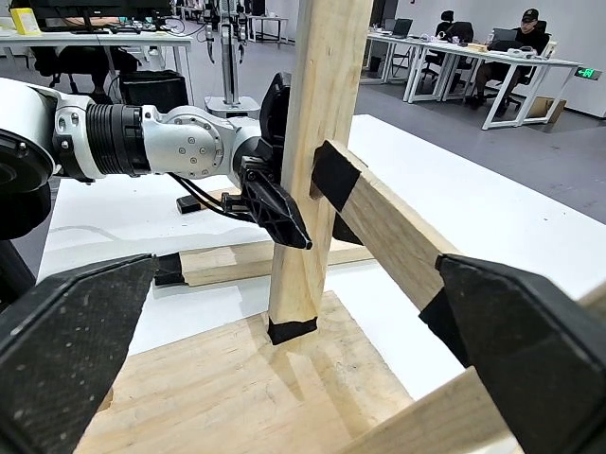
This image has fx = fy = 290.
Input: What's the depth of the spot at column 328, row 62 in this frame?
Output: 15.7 centimeters
Input: Find the distance between the spot at column 581, row 250 and the camera.
Output: 36.0 centimeters
Input: Work out whether the spot at column 472, row 357 or the spot at column 334, row 195 is the more distant one.
Output: the spot at column 334, row 195
Input: Could you figure out which of the spot at column 333, row 201 and the spot at column 204, row 256 is farther away?
Output: the spot at column 204, row 256
Input: I want to know how far the spot at column 234, row 421 is from the camera.
Output: 18.8 centimeters
Input: What is the Euclidean distance between the spot at column 333, row 201 and the spot at column 234, row 421?
Output: 15.5 centimeters
Input: What's the distance between the spot at column 581, row 250 and the spot at column 204, row 256?
Output: 45.4 centimeters
Input: Can you measure the spot at column 472, row 357 to the spot at column 328, row 62?
Output: 15.5 centimeters
